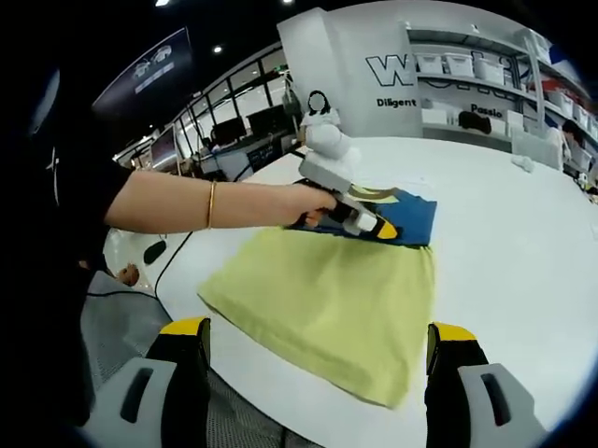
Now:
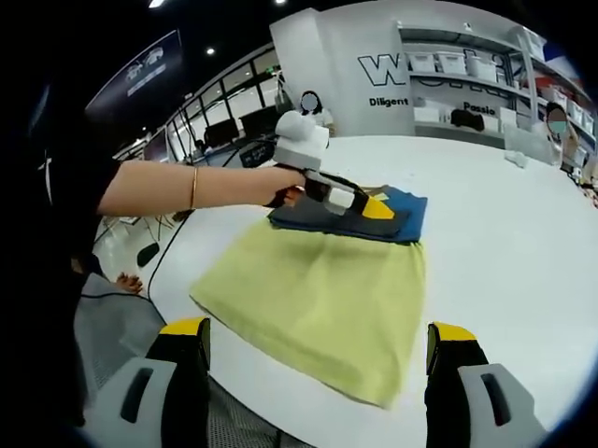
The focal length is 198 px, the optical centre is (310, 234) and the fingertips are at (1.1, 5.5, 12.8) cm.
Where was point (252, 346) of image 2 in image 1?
[263, 347]
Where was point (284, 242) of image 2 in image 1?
[297, 244]
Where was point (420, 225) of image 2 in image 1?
[430, 229]
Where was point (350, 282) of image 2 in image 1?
[361, 285]
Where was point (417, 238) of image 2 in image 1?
[427, 242]
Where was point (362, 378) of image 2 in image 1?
[371, 380]
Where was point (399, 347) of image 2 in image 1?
[408, 350]
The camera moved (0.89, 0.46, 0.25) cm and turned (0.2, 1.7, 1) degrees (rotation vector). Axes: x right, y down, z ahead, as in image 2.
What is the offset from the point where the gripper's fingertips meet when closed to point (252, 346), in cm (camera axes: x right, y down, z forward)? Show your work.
Same point in image 1: (263, 347)
Lens distortion: too large to triangulate
Depth ~ 21.2 cm
Right of the camera ~ -7.2 cm
Down from the camera ~ 14.0 cm
From the fingertips = (right, down, depth) - fingertips = (-7.2, 14.0, 21.2) - (1.1, 5.5, 12.8) = (-8.3, 8.5, 8.4) cm
Between the fingers? no
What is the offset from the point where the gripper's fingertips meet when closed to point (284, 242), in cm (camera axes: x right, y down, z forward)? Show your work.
Same point in image 1: (297, 244)
Lens distortion: small
Corrected for the turn = (297, 244) rotated by (-0.2, -1.7, -1) degrees = (291, 245)
Shift in x = 291 - 284 = 7 px, too small to triangulate
Depth ~ 36.4 cm
Right of the camera = (x - centre x) * depth / focal length = (284 - 310) * 36.4 / 198 = -4.8 cm
Down from the camera = (y - centre y) * depth / focal length = (242 - 234) * 36.4 / 198 = 1.5 cm
From the fingertips = (right, down, depth) - fingertips = (-4.8, 1.5, 36.4) - (1.1, 5.5, 12.8) = (-5.9, -4.0, 23.6) cm
Between the fingers? no
